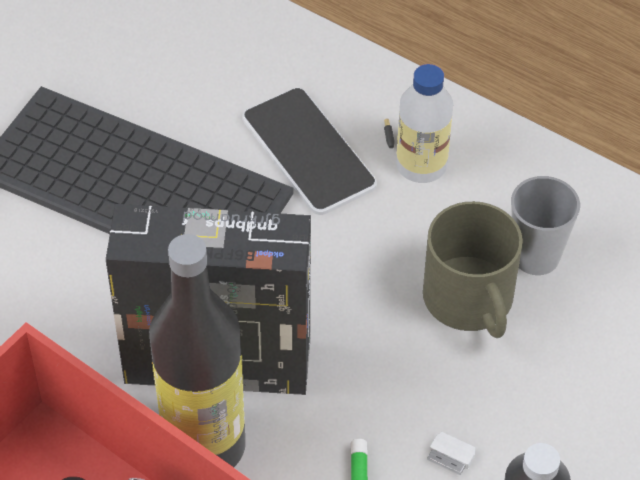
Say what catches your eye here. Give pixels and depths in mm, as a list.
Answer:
- box (239, 273): 1545 mm
- plug (451, 453): 1648 mm

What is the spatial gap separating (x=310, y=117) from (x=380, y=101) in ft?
0.264

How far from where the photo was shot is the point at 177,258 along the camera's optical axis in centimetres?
141.7

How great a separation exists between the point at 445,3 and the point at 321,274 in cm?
130.8

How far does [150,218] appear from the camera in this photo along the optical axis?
1.567 metres

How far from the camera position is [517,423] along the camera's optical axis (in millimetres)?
1679

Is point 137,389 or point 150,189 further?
point 150,189

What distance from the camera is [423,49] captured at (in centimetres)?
293.6

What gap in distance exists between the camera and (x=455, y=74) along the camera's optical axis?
2.904m

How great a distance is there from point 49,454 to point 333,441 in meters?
0.261

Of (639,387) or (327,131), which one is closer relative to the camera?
(639,387)

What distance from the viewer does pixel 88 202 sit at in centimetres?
181.0

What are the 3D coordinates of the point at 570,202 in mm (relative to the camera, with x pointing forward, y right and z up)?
(1742, 242, 36)

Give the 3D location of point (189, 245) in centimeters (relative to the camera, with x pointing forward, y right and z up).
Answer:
(142.5, -10.3, -0.4)

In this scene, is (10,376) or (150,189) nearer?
(10,376)

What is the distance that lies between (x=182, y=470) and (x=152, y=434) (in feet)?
0.139

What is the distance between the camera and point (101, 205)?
1811mm

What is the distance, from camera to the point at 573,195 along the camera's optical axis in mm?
1733
